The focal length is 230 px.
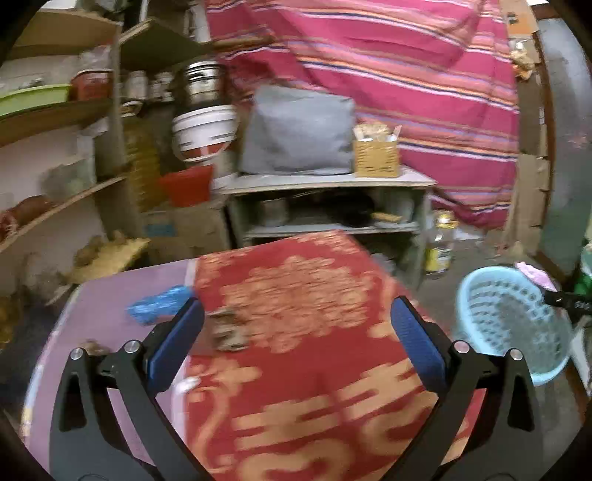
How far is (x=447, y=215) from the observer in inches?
38.51

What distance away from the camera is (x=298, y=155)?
2.678ft

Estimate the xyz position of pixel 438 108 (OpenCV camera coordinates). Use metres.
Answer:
(0.730, -0.652, 0.871)

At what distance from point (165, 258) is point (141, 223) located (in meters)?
0.169

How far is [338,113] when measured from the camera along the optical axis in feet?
2.373

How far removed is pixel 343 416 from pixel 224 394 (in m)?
0.130

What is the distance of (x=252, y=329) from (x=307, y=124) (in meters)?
0.706

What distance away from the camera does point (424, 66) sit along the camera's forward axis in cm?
79.2

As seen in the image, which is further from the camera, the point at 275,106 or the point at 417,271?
the point at 417,271

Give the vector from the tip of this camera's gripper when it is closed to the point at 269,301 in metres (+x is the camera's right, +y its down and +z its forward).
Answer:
(-0.042, 0.067, 0.214)

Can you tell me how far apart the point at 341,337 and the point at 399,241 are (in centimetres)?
85.7

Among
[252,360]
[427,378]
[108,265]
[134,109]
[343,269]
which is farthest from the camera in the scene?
[134,109]

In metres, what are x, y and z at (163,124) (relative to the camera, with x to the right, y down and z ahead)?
(-0.665, -0.555, 0.901)

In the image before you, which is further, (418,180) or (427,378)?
(418,180)

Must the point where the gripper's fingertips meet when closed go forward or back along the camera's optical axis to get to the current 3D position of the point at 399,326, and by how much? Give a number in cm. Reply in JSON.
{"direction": "back", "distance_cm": 3.3}

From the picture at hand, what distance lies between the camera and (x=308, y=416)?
175 millimetres

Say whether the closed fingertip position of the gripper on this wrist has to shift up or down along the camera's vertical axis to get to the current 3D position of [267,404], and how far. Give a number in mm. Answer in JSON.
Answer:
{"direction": "down", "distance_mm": 143}

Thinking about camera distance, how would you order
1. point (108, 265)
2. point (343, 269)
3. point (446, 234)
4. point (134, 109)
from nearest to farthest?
point (343, 269) → point (108, 265) → point (134, 109) → point (446, 234)

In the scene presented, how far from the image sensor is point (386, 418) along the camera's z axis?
0.158 metres

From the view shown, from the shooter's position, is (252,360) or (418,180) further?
(418,180)

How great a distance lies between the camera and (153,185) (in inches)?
32.93

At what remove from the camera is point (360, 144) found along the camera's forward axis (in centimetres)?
71.9

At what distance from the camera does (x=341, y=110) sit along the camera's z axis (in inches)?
28.32

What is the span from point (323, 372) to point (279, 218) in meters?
0.748

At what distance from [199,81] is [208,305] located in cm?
89.4

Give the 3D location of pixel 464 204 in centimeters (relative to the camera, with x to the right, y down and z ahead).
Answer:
(99.9, -18.8, 108.3)

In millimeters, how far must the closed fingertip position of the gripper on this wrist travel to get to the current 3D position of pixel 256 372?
166
